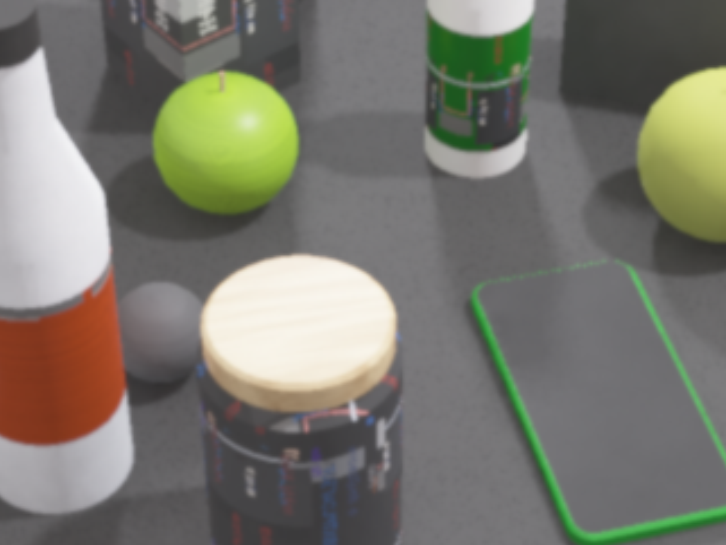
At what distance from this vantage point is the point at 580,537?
0.904 metres

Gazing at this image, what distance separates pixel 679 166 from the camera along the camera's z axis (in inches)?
39.49

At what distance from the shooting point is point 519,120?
107.0 cm

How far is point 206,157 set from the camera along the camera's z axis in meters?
1.021

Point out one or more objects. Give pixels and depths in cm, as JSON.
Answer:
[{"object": "bottle", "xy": [30, 270], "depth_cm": 83.5}, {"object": "jar", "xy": [301, 430], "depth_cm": 81.3}]

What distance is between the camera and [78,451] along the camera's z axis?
0.905m

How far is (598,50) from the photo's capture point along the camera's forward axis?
110.5 centimetres

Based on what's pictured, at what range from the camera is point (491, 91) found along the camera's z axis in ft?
3.432
